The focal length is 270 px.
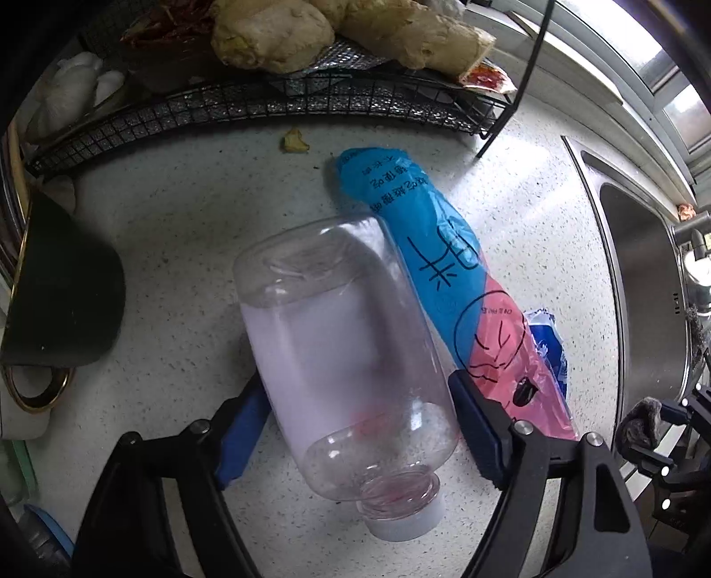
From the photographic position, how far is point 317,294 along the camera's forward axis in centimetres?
9.2

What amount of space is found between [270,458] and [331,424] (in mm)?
85

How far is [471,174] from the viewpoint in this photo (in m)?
0.19

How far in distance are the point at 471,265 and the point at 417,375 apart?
0.07m

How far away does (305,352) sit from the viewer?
0.09 metres

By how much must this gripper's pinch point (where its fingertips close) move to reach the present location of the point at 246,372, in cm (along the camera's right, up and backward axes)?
(-6.5, -0.8, -1.3)

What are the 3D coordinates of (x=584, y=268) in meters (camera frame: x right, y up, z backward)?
(0.218, 0.030, -0.195)

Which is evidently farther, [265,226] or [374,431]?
[265,226]

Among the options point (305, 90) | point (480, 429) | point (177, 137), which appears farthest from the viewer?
point (177, 137)

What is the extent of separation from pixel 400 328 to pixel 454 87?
0.492 feet

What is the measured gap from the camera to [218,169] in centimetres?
16.4

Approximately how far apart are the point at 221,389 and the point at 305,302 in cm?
9.5

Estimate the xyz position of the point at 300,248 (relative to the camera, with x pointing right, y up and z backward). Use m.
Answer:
(-0.021, 0.018, -0.094)

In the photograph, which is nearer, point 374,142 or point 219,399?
point 219,399

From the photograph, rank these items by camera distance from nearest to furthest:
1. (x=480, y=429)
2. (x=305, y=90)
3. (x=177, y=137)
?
1. (x=480, y=429)
2. (x=305, y=90)
3. (x=177, y=137)

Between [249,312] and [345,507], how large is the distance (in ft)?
0.45

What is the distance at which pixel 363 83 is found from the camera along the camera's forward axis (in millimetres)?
138

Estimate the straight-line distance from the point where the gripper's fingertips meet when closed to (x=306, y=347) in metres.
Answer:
0.05

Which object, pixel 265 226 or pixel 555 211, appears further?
pixel 555 211

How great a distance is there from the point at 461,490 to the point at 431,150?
0.26 metres

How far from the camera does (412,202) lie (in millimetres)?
132

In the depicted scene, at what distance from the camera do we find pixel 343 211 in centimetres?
17.0

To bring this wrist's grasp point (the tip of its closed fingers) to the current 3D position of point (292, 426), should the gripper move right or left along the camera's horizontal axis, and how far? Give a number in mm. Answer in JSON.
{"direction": "left", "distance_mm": 24}

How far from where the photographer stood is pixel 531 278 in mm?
181

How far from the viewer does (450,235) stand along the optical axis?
12.6 cm

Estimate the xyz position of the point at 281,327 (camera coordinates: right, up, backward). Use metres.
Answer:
(-0.027, -0.010, -0.091)

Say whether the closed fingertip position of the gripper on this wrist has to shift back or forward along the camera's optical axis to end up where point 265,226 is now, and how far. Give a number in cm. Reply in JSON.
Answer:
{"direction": "forward", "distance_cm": 3.0}
